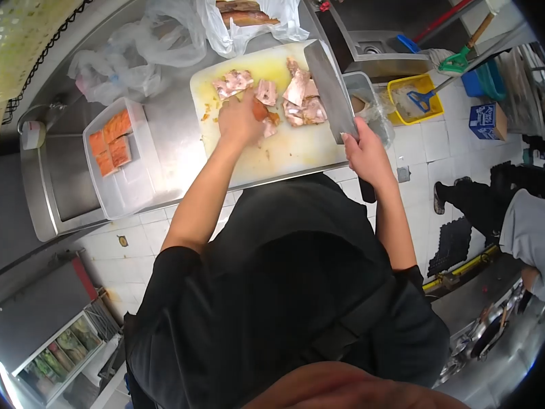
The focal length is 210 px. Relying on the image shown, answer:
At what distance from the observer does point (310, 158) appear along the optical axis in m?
0.513

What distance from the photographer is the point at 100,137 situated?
0.474 metres

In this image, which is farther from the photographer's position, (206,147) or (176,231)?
(206,147)

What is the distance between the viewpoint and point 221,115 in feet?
1.367

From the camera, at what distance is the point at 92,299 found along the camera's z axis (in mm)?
1591

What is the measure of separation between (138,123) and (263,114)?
355 mm

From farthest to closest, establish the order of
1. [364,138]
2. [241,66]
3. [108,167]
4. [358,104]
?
[358,104], [108,167], [241,66], [364,138]

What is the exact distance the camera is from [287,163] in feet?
1.697

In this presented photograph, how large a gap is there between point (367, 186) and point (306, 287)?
0.291 m

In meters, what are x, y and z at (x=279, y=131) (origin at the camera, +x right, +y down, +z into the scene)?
(0.019, -0.182, 0.505)

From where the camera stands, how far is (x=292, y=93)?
0.442 meters

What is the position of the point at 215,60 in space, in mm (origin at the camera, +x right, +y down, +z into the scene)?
(-165, -433, 502)

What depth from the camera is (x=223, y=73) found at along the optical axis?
466mm

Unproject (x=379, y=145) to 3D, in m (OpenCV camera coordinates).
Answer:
(0.186, -0.100, 0.317)

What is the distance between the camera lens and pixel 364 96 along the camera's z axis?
0.840m

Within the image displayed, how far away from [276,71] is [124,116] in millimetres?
461

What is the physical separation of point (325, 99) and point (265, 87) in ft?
0.602

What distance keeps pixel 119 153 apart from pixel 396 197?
73.7 cm

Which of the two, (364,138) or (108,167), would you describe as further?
(108,167)

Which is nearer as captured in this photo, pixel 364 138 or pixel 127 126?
pixel 364 138

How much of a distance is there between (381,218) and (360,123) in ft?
0.564

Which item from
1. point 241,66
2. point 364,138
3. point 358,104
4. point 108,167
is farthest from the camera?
point 358,104

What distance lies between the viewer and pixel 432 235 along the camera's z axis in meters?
1.374
